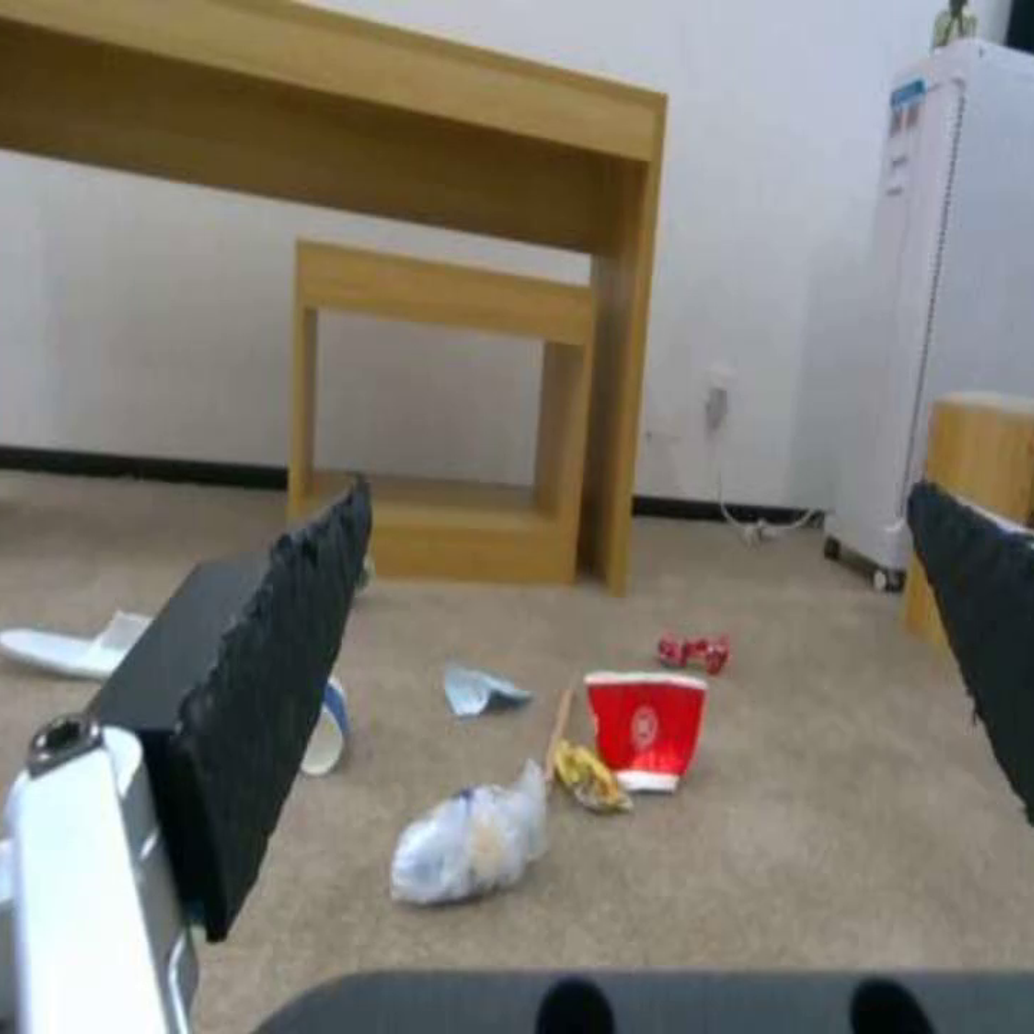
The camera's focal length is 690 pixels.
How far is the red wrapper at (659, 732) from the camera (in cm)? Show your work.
True span ≈ 13.6 cm
Edges: (596, 732), (698, 732)
Span in pixels = 698 - 596 = 102 px
Distance = focal length * true span / span in pixels = 690 * 13.6 / 102 = 92.0 cm
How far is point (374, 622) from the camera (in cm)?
120.0
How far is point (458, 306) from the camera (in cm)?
136.6
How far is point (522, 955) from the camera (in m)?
0.625
